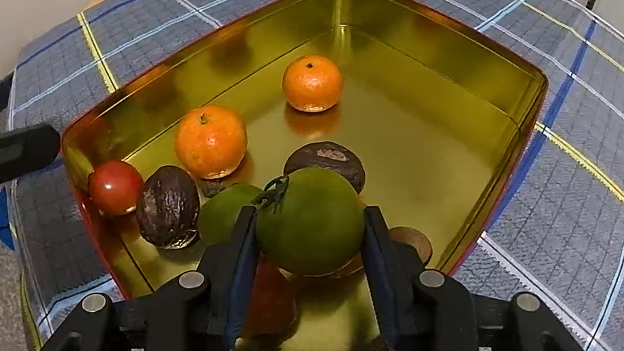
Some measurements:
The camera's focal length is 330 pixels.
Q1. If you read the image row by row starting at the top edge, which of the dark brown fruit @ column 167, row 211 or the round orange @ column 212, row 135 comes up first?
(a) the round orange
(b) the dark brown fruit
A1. a

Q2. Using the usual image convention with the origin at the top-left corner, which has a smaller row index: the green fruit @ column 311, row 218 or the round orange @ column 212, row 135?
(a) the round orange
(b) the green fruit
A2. a

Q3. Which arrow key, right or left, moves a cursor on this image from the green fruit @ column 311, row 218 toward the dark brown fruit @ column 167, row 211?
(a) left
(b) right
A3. a

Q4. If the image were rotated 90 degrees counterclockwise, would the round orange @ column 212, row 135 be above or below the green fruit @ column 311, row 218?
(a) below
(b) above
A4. a

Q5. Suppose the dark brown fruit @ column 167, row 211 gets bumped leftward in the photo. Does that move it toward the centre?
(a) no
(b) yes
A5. a

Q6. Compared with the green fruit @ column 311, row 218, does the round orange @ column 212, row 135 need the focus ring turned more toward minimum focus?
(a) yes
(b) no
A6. b

